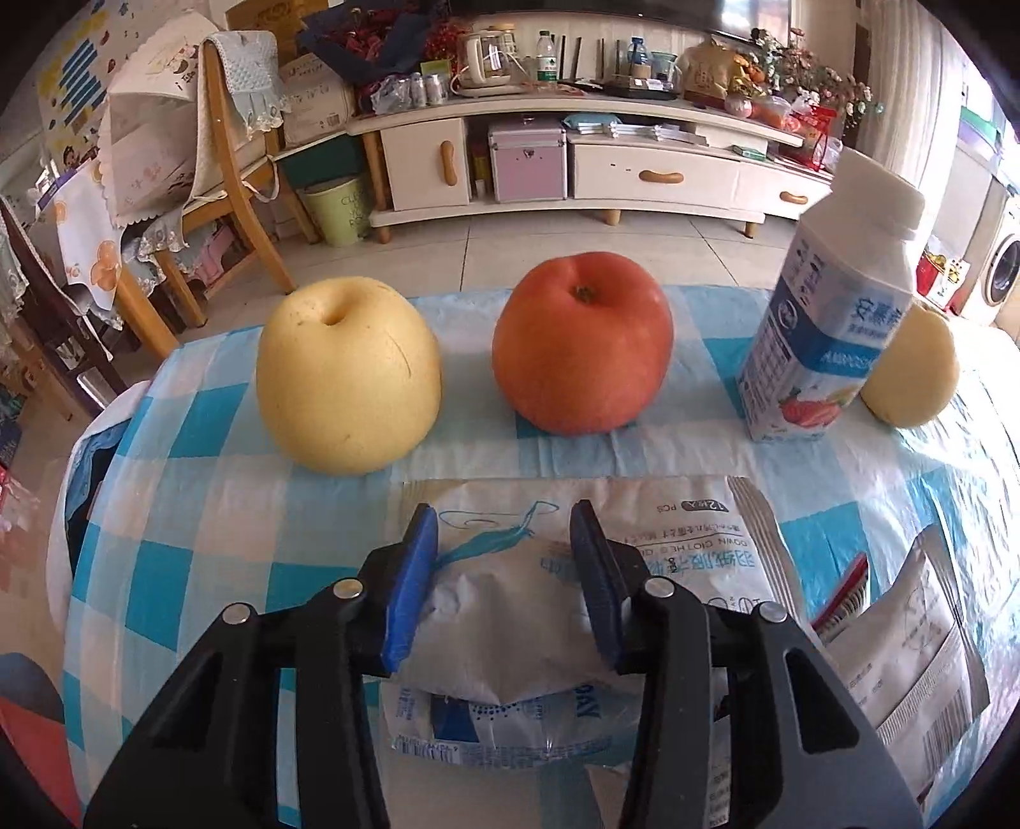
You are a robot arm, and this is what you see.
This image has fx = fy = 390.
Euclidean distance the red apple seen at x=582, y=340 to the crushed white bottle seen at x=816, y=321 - 92 mm
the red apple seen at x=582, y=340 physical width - 71 mm
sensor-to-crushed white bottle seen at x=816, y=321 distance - 108 mm
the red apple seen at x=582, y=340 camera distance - 129 mm
